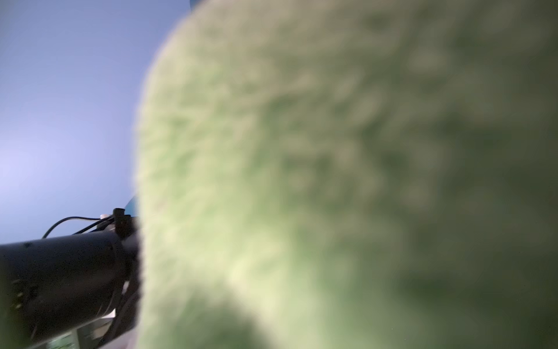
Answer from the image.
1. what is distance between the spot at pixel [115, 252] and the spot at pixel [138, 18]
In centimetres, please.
61.2 cm
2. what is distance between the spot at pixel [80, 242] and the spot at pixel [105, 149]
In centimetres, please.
57.7 cm
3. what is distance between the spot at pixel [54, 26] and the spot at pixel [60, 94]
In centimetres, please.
13.9 cm
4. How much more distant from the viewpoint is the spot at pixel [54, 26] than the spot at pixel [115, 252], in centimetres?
28.9 cm
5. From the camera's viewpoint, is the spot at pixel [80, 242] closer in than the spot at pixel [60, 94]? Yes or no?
Yes
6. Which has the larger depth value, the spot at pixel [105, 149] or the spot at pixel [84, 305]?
The spot at pixel [105, 149]
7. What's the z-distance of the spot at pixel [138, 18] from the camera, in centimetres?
51.2 cm
